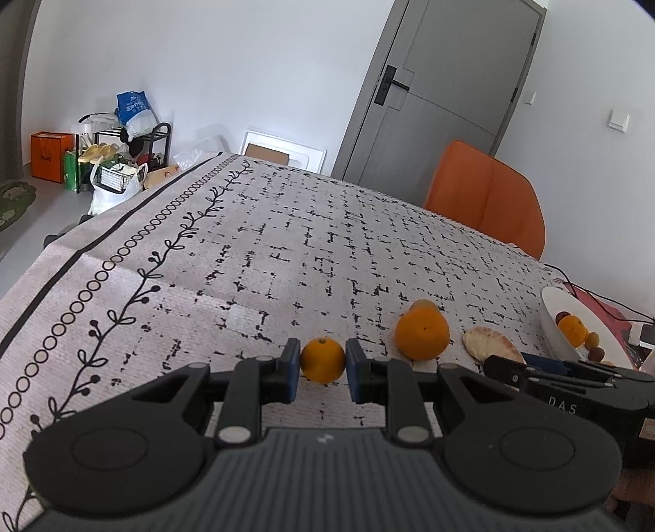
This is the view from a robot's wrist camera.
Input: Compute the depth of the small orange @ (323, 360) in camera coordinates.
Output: 13.1 cm
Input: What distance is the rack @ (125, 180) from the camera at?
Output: 121.7 cm
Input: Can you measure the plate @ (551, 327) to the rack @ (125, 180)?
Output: 164.7 cm
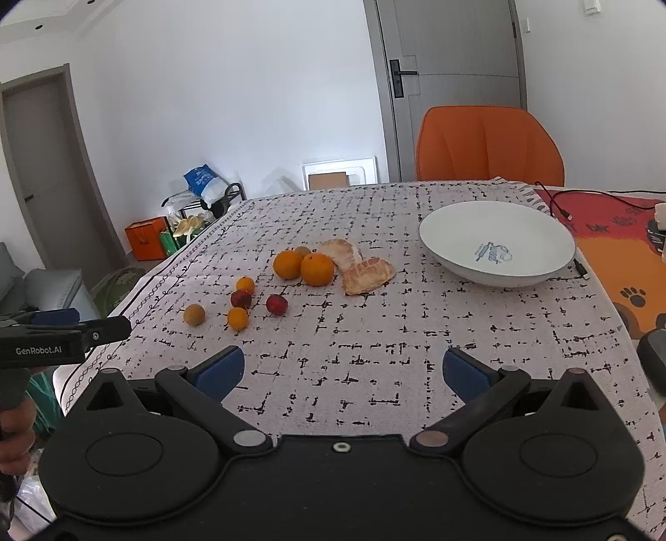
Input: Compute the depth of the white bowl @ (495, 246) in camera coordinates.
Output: 38.4 cm
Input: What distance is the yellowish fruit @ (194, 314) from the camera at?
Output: 34.0 cm
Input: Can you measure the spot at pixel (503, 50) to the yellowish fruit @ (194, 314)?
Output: 194.3 cm
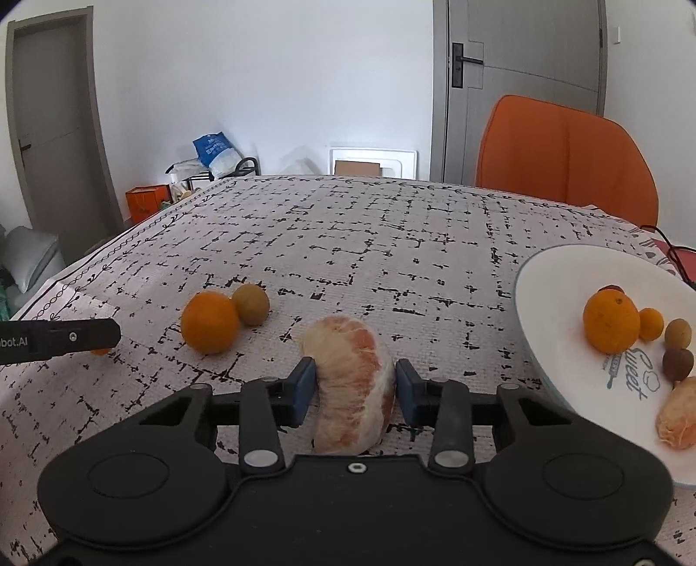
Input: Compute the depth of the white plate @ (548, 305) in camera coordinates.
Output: 18.1 cm
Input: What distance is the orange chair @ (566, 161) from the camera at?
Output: 58.0 cm
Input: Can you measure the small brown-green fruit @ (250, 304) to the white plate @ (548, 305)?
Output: 18.9 cm
